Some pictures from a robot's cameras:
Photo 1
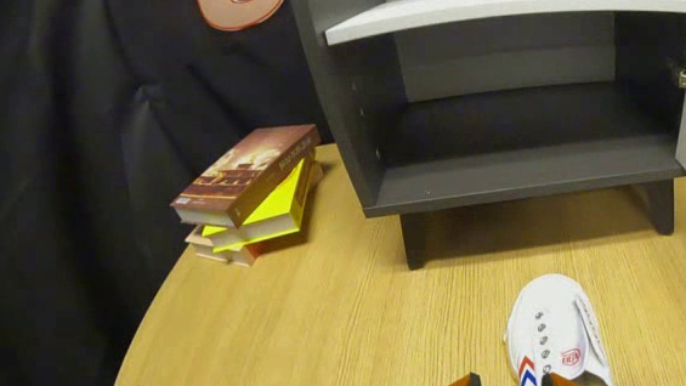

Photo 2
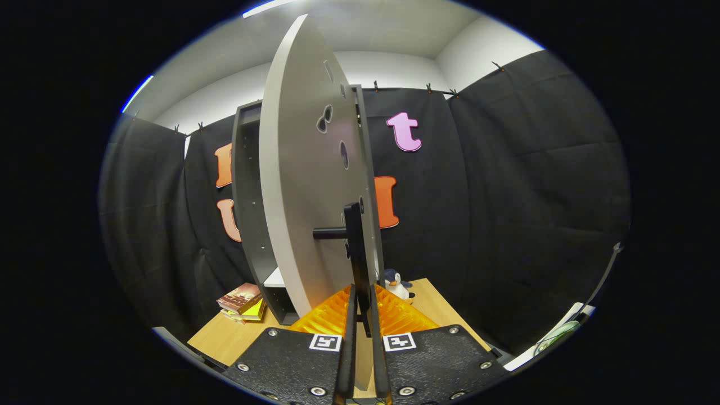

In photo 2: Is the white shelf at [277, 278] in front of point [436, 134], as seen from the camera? Yep.
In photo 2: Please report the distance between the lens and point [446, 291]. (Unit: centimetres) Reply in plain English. I'd estimate 33.9 cm.
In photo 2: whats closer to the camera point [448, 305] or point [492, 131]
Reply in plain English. Point [448, 305] is nearer.
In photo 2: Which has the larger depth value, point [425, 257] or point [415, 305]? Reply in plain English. It would be point [425, 257].
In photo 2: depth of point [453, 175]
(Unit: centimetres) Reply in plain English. Around 31.7 cm.
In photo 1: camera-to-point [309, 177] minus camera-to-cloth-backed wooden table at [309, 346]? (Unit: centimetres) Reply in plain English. Something like 8.5 cm.
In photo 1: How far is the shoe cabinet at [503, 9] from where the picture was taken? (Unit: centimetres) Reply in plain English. About 8.4 cm from the camera.
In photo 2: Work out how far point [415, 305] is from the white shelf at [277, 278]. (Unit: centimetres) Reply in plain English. Close to 18.9 cm.
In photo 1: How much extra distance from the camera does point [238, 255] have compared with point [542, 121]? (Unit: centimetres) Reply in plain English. The gap is 5.0 cm.
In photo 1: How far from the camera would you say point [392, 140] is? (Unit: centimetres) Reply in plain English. Roughly 16.9 cm from the viewpoint.
